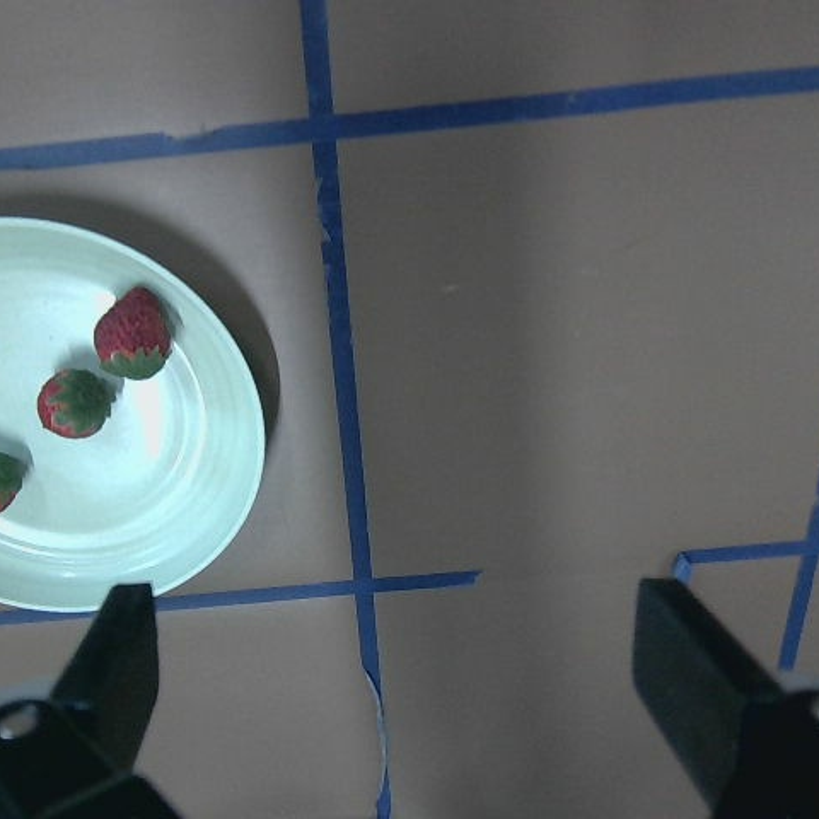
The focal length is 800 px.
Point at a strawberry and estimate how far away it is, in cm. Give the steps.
Location: (130, 331)
Opposite edges: (119, 301), (145, 377)
Apparent size = √((145 − 119)² + (377 − 301)²) = 80 px
Physical size ≈ 3.3 cm
Distance from the camera = focal length × physical size ÷ apparent size = 800 × 3.3 ÷ 80 = 33.0 cm
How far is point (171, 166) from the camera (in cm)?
32.7
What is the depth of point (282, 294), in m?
0.353
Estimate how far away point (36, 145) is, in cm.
32.2
